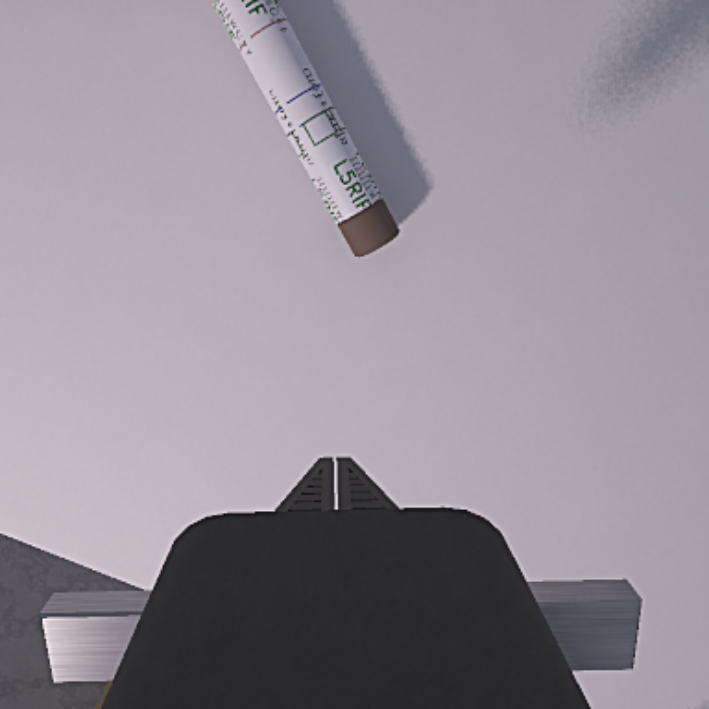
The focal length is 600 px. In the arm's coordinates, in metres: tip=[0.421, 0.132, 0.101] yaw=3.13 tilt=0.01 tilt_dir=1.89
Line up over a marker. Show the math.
Marker: at (309, 120)
Spot straight below the gripper: (331, 362)
Gap right in the picture ≈ -0.005 m
Gap up in the picture ≈ 0.090 m
Picture right, in the arm's axes = (cos(yaw), sin(yaw)) = (cos(3.13), sin(3.13)) = (-1.000, 0.012)
Picture up, in the arm's axes = (-sin(yaw), cos(yaw)) = (-0.012, -1.000)
Move = gap right × picture right + gap up × picture up = -0.005 × (-1.000, 0.012) + 0.090 × (-0.012, -1.000) = (0.004, -0.090) m
Goal = tip + move = (0.421, 0.132) + (0.004, -0.090) = (0.425, 0.042) m
Distance to move = √(0.004² + (-0.090)²) = 0.090 m
Lined up before the move (within 0.02 m)? 0.090 ≥ 0.02, so no
